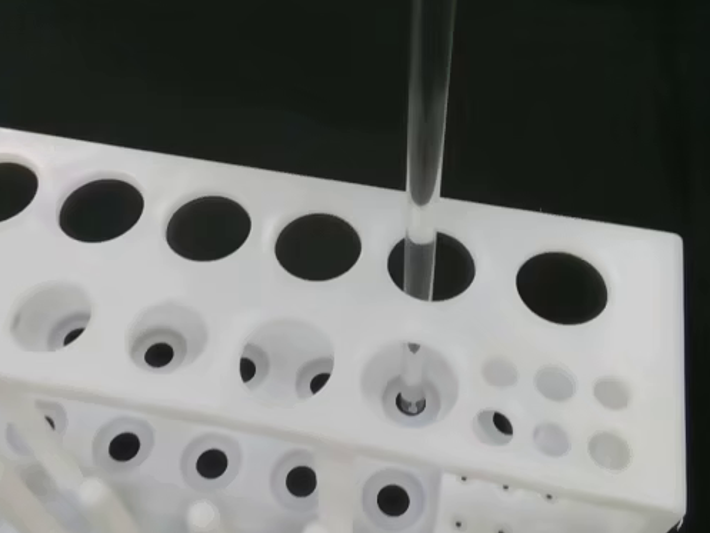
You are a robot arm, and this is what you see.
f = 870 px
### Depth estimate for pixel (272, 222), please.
22 centimetres

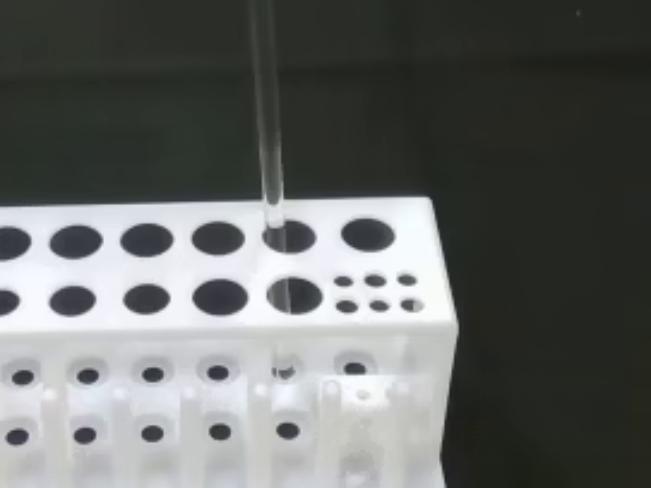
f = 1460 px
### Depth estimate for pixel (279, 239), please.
59 centimetres

